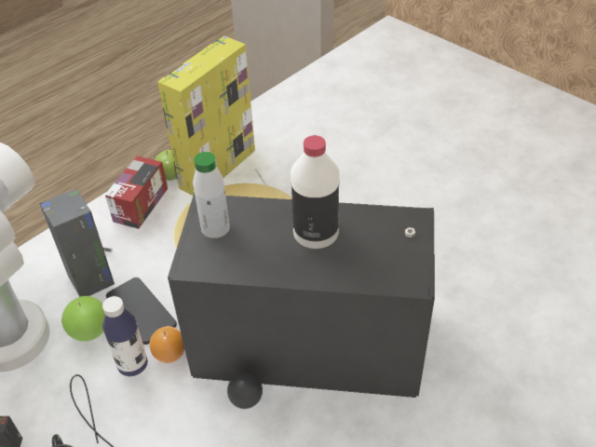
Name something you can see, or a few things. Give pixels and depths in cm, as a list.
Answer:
- box [209,110]: 143.0 cm
- bottle [315,196]: 100.6 cm

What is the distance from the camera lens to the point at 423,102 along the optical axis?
173.6cm

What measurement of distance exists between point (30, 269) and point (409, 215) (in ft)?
2.435

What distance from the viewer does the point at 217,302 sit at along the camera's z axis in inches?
42.23

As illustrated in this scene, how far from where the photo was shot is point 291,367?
3.844 feet

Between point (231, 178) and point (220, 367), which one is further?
point (231, 178)

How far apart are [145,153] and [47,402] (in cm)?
185.4

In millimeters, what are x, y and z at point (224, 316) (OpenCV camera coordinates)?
(-108, 137, 1095)

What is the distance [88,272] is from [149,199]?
0.747 feet

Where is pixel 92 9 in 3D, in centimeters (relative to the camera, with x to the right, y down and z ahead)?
(-104.2, -108.4, 375.8)

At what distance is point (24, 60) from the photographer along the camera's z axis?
3.449 m

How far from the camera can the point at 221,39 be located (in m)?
1.452

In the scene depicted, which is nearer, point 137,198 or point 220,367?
point 220,367

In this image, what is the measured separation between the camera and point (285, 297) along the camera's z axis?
1046mm

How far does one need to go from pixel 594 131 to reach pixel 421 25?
55.3 cm

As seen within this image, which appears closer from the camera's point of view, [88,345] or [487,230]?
[88,345]

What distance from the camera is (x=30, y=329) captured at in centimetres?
126.7

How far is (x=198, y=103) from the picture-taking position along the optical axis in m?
1.395
